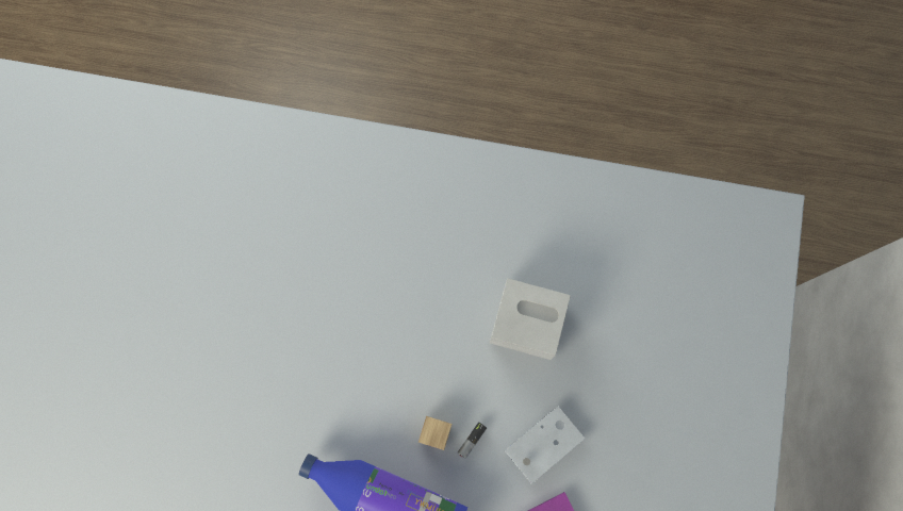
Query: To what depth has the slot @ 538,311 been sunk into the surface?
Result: 0.6 cm
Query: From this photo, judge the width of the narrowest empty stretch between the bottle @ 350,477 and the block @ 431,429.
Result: 5.0 cm
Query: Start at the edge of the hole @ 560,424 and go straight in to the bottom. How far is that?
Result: 0.3 cm
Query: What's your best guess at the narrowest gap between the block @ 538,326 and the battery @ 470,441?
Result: 10.8 cm
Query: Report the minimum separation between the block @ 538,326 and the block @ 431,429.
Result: 12.2 cm
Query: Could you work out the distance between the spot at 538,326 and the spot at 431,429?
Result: 19.5 cm
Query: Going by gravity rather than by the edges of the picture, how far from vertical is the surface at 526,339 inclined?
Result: 90 deg
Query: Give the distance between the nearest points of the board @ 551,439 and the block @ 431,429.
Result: 7.7 cm
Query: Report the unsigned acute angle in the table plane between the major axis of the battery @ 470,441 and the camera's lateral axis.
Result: 54 deg
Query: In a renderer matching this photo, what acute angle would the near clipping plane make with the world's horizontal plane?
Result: 13 deg
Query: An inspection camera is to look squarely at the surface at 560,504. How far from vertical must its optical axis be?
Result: 1 deg
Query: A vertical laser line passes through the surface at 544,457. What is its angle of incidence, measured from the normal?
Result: 0 deg
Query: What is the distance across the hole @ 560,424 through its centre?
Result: 1.3 cm
